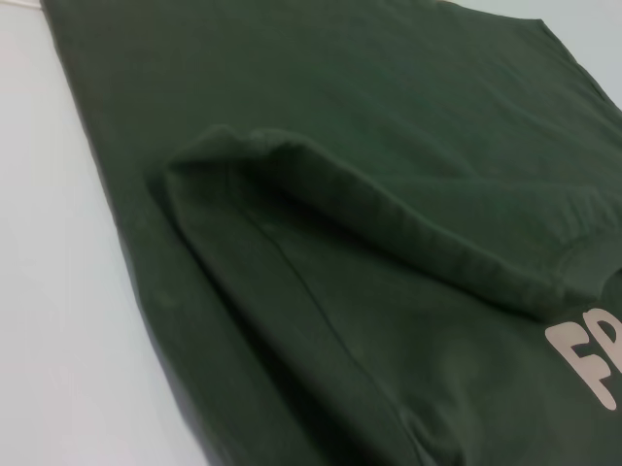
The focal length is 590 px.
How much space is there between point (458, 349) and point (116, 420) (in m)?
0.15

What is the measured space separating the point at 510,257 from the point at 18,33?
271mm

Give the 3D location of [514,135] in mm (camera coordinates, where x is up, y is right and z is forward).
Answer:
(75, 155, 440)

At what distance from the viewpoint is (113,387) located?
188 mm

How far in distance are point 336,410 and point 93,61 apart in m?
0.20

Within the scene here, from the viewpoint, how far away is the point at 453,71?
0.47 meters

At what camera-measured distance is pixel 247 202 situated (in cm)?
26.0

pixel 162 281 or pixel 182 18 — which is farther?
pixel 182 18

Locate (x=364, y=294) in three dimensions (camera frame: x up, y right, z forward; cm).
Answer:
(-2.5, 2.6, 25.5)

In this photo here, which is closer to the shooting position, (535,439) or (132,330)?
(132,330)

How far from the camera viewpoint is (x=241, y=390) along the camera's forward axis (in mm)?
204

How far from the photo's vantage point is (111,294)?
20.9 centimetres

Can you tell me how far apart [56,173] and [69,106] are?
0.141 feet

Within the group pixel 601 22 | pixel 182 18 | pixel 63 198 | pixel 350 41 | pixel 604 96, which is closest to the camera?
pixel 63 198

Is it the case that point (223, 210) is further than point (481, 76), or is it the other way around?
point (481, 76)

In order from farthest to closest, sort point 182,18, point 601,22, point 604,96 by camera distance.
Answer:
point 601,22 → point 604,96 → point 182,18

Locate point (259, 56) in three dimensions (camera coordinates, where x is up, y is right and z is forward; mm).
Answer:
(108, -27, 355)

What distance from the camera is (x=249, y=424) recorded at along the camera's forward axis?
0.649 ft

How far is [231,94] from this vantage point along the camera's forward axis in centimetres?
31.7

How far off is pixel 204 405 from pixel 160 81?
173 millimetres

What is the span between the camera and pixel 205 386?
0.20m

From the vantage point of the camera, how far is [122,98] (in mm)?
279

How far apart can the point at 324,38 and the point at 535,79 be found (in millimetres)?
231
